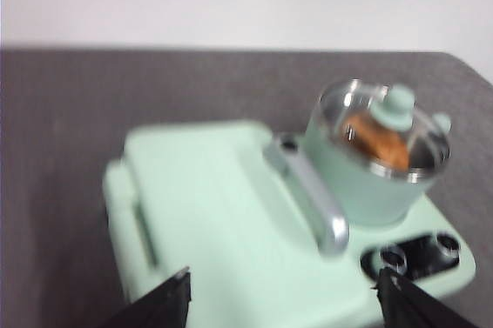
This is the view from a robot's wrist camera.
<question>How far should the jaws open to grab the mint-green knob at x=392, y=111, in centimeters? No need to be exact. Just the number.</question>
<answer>4</answer>
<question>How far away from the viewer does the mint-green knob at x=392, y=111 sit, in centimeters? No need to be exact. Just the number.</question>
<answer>41</answer>
